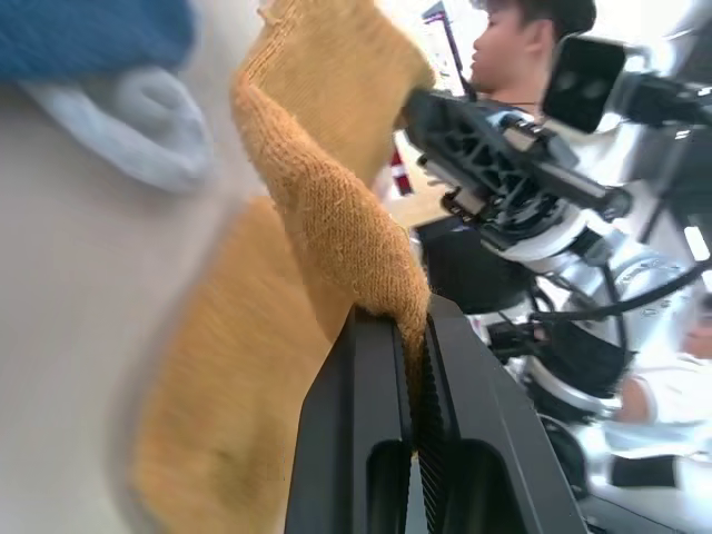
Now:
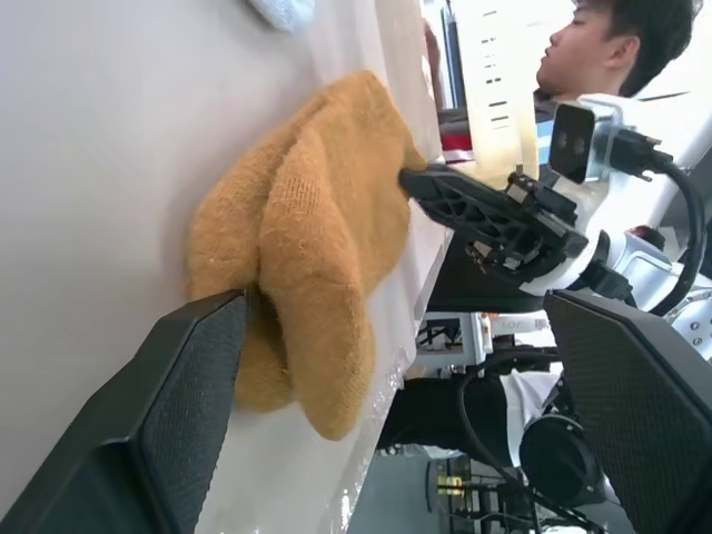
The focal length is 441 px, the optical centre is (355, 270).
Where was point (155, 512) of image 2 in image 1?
on the gripper
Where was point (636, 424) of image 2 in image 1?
on the gripper
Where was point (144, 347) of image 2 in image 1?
on the gripper
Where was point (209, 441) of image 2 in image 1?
on the gripper
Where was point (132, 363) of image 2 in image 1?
on the gripper
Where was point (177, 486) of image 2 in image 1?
on the gripper
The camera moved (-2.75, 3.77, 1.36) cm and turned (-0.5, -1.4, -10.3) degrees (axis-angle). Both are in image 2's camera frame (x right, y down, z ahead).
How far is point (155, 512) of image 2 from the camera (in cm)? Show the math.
Match in image 1: it moves with the camera, so can't triangulate
Depth ≈ 6.0 cm
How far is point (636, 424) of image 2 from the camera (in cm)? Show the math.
Match in image 1: it moves with the camera, so can't triangulate
Depth ≈ 6.8 cm
